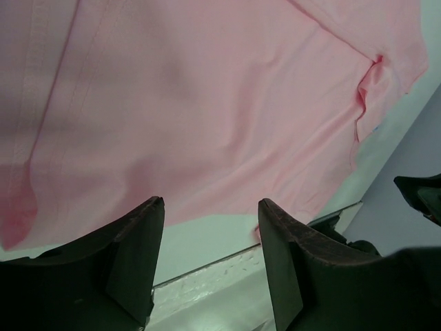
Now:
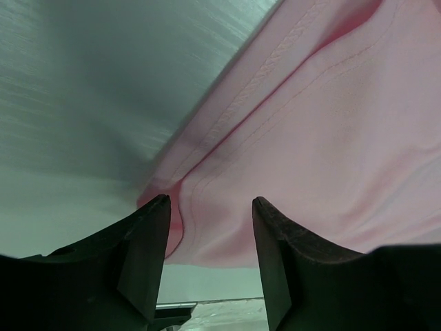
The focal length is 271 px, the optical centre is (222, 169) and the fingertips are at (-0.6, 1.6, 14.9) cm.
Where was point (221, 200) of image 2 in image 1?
[89, 170]
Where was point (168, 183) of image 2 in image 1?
[11, 167]
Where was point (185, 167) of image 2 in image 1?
[21, 146]
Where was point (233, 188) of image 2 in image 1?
[98, 157]
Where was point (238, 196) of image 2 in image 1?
[109, 162]
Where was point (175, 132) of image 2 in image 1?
out of view
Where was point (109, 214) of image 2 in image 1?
out of view
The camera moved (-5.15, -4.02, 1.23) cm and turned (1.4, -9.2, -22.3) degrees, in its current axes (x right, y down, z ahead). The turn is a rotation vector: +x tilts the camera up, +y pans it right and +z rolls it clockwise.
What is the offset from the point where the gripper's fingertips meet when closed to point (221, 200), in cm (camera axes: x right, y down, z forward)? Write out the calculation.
In image 1: (89, 170)
Lens distortion: small
With the camera's turn undone = (89, 170) rotated by (-1.4, 9.2, 22.3) degrees = (146, 137)
Shift in x = 146 − 221 = -75 px
Pixels from centre = 146 − 222 = -76 px
Depth = (focal length × move right − pixels from centre × move ahead) / shift = (271 × (-5.15) − (-76) × 1.23) / (-75) = (-1395.65 − (-93.48)) / (-75) = -1302.17 / (-75) = 17.4 cm
Right of the camera = (x − centre x) × depth / focal length = (221 − 222) × 17.4 / 271 = -0.1 cm
Down from the camera = (y − centre y) × depth / focal length = (200 − 169) × 17.4 / 271 = 2.0 cm
Offset = (right, down, depth) − fingertips = (-0.1, 2.0, 17.4) − (-0.6, 1.6, 14.9) = (0.5, 0.4, 2.5) cm
If I closed now, would that point be between the fingertips? no
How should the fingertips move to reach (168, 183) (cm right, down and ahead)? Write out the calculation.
In image 1: (11, 167)
Lens distortion: small
With the camera's turn undone = (11, 167) rotated by (-1.4, 9.2, 22.3) degrees = (86, 109)
Shift in x = 86 − 168 = -82 px
Pixels from centre = 86 − 222 = -136 px
Depth = (focal length × move right − pixels from centre × move ahead) / shift = (271 × (-5.15) − (-136) × 1.23) / (-82) = (-1395.65 − (-167.28)) / (-82) = -1228.37 / (-82) = 15.0 cm
Right of the camera = (x − centre x) × depth / focal length = (168 − 222) × 15.0 / 271 = -3.0 cm
Down from the camera = (y − centre y) × depth / focal length = (183 − 169) × 15.0 / 271 = 0.8 cm
Offset = (right, down, depth) − fingertips = (-3.0, 0.8, 15.0) − (-0.6, 1.6, 14.9) = (-2.4, -0.8, 0.1) cm
If I closed now, would that point be between the fingertips? maybe
